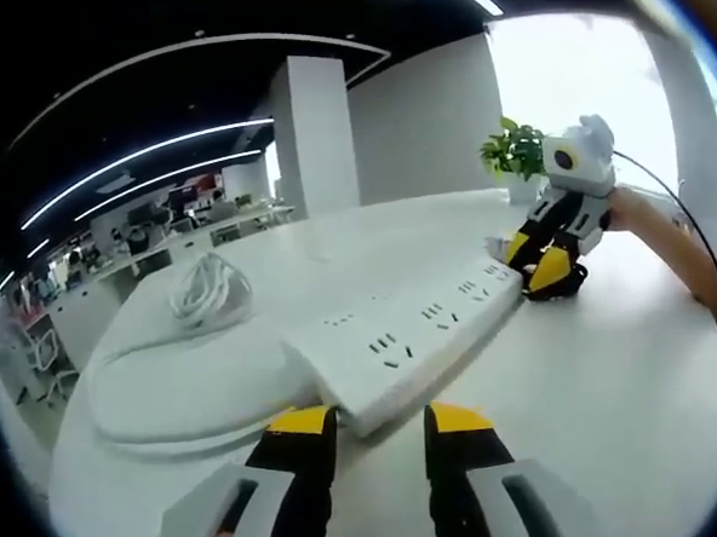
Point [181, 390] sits 14.5 centimetres from the camera.
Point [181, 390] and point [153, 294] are 40.6 centimetres apart.
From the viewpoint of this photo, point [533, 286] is 19.4 centimetres away.
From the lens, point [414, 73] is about 226.0 centimetres away.
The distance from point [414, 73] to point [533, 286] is 310.6 centimetres.
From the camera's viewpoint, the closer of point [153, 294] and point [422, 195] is point [153, 294].
